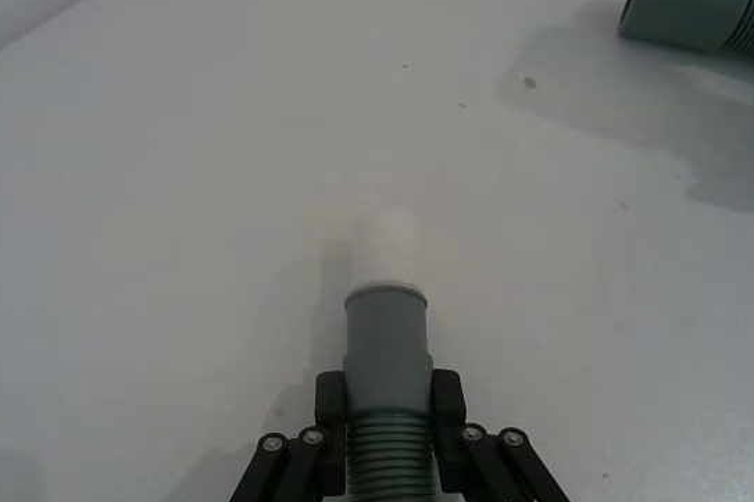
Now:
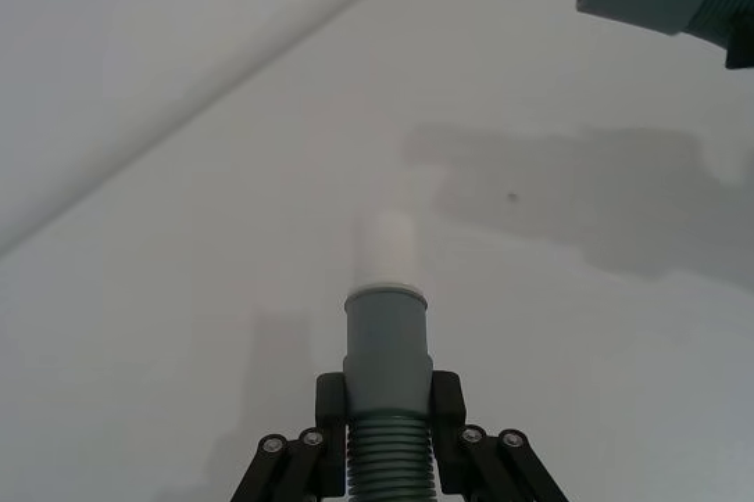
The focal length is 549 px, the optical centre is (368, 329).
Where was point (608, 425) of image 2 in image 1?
[626, 366]
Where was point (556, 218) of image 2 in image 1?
[573, 126]
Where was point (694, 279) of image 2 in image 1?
[732, 202]
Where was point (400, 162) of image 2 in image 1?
[392, 54]
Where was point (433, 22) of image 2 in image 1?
out of view
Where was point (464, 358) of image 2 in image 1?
[459, 282]
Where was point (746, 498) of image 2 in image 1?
out of view
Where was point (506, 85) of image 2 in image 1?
out of view
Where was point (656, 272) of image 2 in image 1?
[687, 192]
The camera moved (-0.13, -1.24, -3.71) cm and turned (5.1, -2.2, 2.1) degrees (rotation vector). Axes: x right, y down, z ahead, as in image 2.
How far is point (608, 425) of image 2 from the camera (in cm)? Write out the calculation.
In image 1: (626, 366)
Lens distortion: small
Without the rotation = (626, 366) rotated by (-5.1, 2.2, -2.1) degrees = (657, 407)
Disparity in x = 657 - 608 = 49 px
Pixels from centre = 657 - 368 = 289 px
Depth = (focal length * move right - pixels from centre * move ahead) / disparity = (549 * (-0.13) - 289 * (-3.71)) / 49 = (-71.37 - (-1072.19)) / 49 = 1000.82 / 49 = 20.4 cm
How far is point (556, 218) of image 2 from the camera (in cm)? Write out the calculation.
In image 1: (573, 126)
Lens distortion: small
Without the rotation = (573, 126) rotated by (-5.1, 2.2, -2.1) degrees = (584, 170)
Disparity in y = 170 - 218 = -48 px
Pixels from centre = 170 - 329 = -159 px
Depth = (focal length * move down - pixels from centre * move ahead) / disparity = (549 * (-1.24) - (-159) * (-3.71)) / (-48) = (-680.76 - 589.89) / (-48) = -1270.65 / (-48) = 26.5 cm
